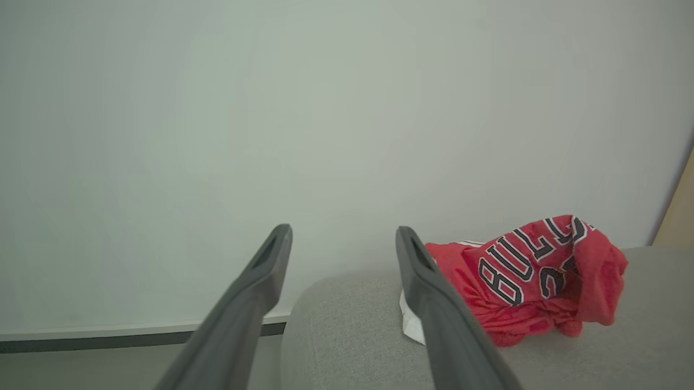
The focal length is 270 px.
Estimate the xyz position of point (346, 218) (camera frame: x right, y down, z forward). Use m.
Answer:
(-0.002, 0.005, 0.697)

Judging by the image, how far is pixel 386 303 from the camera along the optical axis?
38.8cm

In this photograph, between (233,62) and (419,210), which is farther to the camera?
(419,210)

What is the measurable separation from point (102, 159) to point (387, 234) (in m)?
0.68

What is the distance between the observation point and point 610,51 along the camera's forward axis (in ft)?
2.22

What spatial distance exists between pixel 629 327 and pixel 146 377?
924 millimetres

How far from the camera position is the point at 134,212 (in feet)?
1.91

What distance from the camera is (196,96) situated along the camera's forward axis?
0.53m

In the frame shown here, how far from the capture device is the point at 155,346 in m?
0.70

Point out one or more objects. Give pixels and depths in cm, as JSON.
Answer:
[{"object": "grey seat", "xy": [352, 336], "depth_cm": 33.9}, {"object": "clothing", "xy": [531, 281], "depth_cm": 28.8}]

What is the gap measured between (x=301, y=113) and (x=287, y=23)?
17.2 centimetres

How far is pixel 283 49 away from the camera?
1.765 ft

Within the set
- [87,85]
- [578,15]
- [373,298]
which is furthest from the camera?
[578,15]

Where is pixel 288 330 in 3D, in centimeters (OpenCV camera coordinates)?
(-9.6, 19.0, 43.9)

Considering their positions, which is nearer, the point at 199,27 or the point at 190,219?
the point at 199,27

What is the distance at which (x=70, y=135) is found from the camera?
0.51m

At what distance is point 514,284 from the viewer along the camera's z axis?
0.963 ft

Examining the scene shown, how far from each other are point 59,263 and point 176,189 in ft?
1.08
